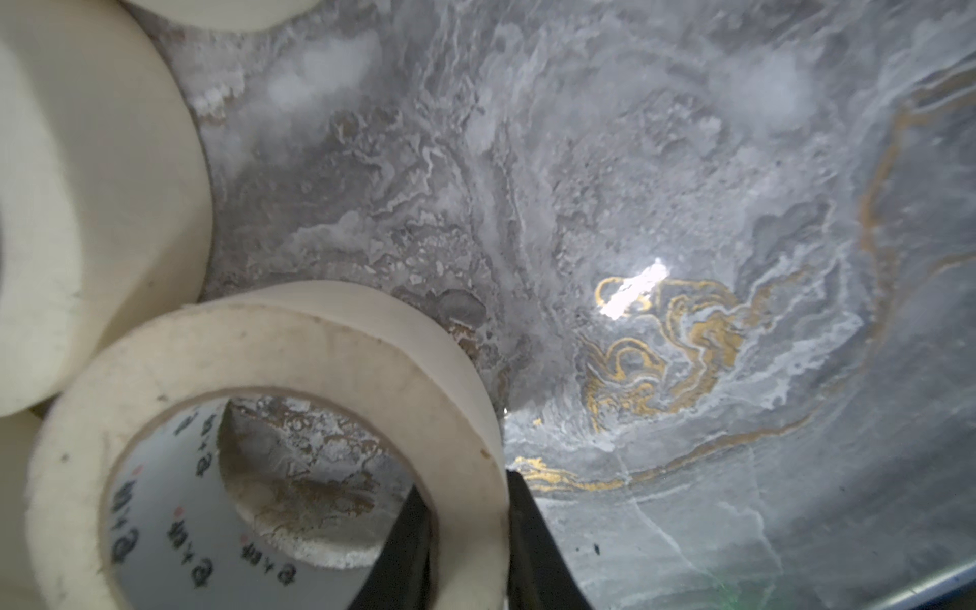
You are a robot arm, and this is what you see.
- left or right of the jaws: the roll at (x=137, y=532)
Return JSON.
- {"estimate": "left"}
- Find the distance between the roll at (x=137, y=532) and the camera. I need it in cm. Return JSON.
- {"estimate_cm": 9.1}
